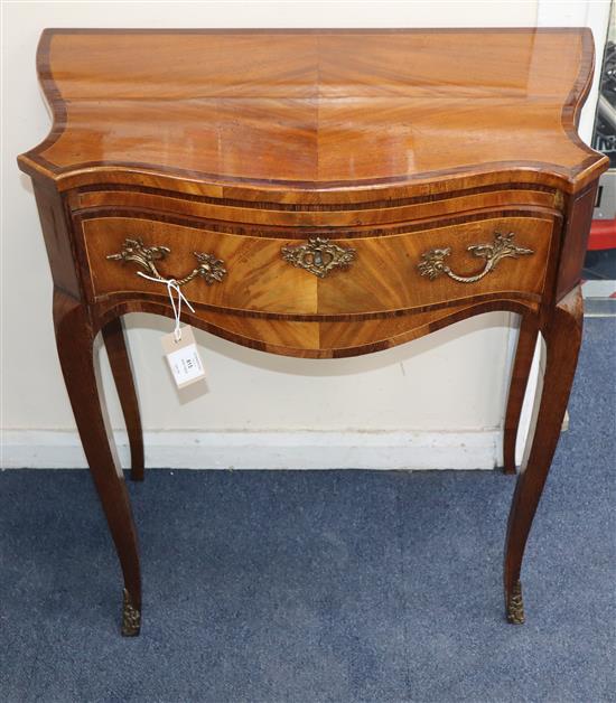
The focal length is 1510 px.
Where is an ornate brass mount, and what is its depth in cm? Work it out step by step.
Position in the image: (160, 252)
Endpoints: (109, 254), (225, 273)
Apparent size = sqrt((225 - 109)**2 + (273 - 254)**2) = 118 px
Actual size ~ 13.6 cm
Depth = focal length * actual size / apparent size = 1510 * 13.6 / 118 = 174.0 cm
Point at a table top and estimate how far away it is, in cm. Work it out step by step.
Position in the image: (316, 109)
Endpoints: (52, 104), (580, 104)
Apparent size = 580 - 52 = 528 px
Actual size ~ 62.7 cm
Depth = focal length * actual size / apparent size = 1510 * 62.7 / 528 = 179.3 cm
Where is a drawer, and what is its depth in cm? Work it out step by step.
Position in the image: (346, 265)
Endpoints: (91, 265), (548, 259)
Apparent size = sqrt((548 - 91)**2 + (265 - 259)**2) = 457 px
Actual size ~ 52.3 cm
Depth = focal length * actual size / apparent size = 1510 * 52.3 / 457 = 172.8 cm
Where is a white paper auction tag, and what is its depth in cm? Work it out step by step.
Position in the image: (183, 357)
Endpoints: (174, 333), (189, 384)
Apparent size = sqrt((189 - 174)**2 + (384 - 333)**2) = 53 px
Actual size ~ 6.6 cm
Depth = focal length * actual size / apparent size = 1510 * 6.6 / 53 = 188.0 cm
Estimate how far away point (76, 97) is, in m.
1.818
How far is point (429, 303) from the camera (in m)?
1.764
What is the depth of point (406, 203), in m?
1.672
